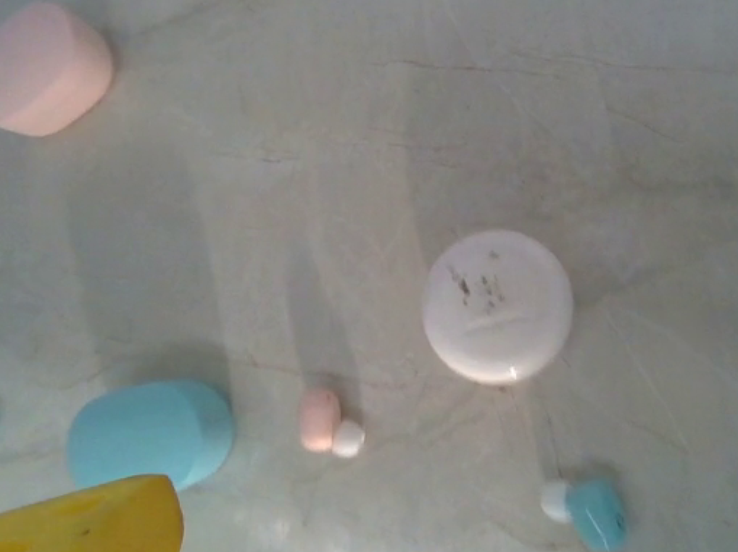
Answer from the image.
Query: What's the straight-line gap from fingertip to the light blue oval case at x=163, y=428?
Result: Around 14.8 cm
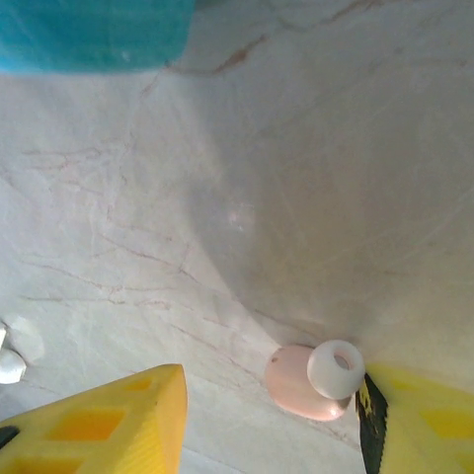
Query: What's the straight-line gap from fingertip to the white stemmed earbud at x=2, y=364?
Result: Around 15.2 cm
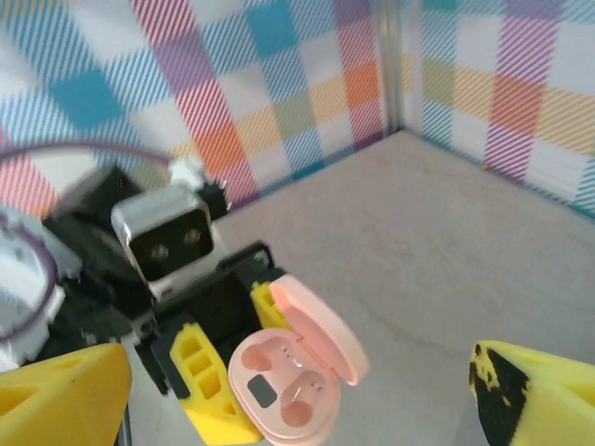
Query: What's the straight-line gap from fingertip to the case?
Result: Around 7.9 cm
